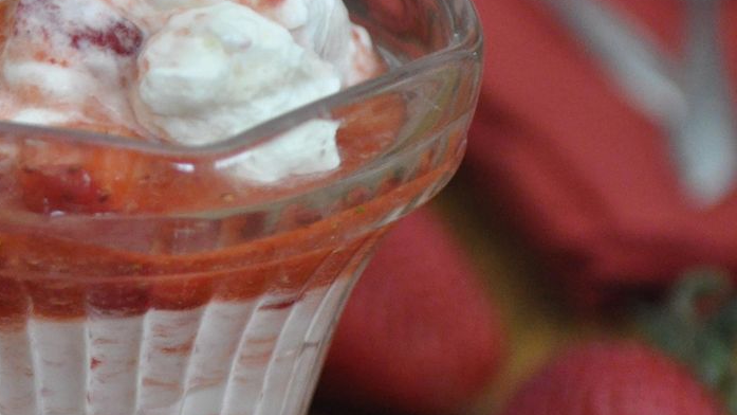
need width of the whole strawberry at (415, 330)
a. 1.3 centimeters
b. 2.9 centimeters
b

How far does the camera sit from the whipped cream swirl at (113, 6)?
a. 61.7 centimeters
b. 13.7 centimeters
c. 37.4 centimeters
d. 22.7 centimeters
c

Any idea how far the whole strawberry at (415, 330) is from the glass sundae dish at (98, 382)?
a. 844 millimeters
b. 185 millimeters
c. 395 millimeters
b

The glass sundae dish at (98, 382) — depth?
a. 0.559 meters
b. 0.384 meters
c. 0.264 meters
b

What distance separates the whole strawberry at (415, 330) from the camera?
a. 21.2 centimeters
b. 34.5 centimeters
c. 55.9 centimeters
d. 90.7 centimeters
c

